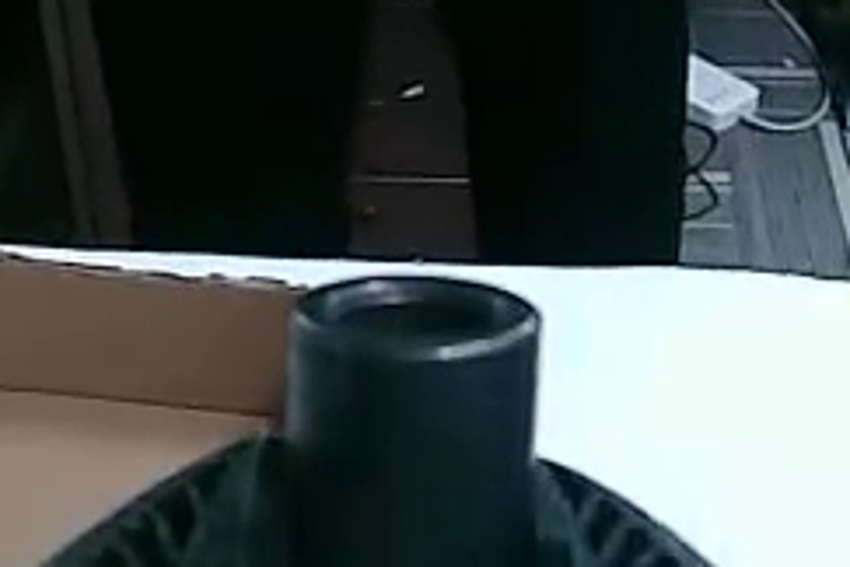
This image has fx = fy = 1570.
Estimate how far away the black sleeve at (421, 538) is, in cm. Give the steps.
Physical size ≈ 2.1 cm
Opposite edges: (279, 531), (538, 544)
Apparent size = √((538 - 279)² + (544 - 531)²) = 259 px
Depth = focal length · physical size / apparent size = 1570 · 2.1 / 259 = 12.7 cm
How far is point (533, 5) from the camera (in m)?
0.924
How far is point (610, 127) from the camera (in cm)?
99.1
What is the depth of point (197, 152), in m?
0.966
